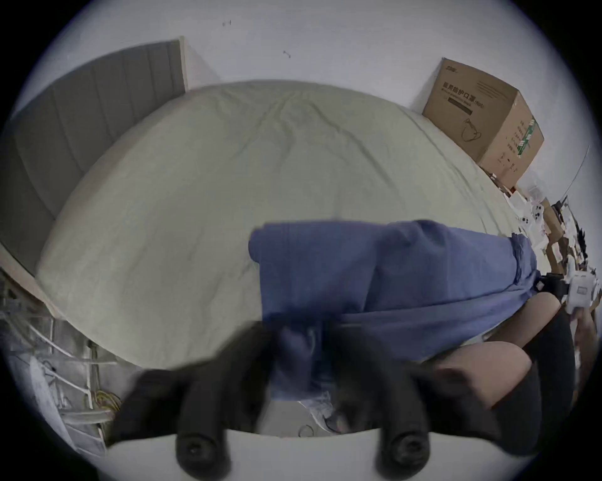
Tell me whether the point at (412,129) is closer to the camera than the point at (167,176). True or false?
false
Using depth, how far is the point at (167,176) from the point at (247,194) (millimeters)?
142 mm
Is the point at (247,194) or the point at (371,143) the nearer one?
the point at (247,194)
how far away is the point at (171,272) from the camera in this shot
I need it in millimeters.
137 mm
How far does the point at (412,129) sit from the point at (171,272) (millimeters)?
736 mm
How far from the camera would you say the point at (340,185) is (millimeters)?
221 mm
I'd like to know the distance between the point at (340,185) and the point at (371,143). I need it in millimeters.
182 mm
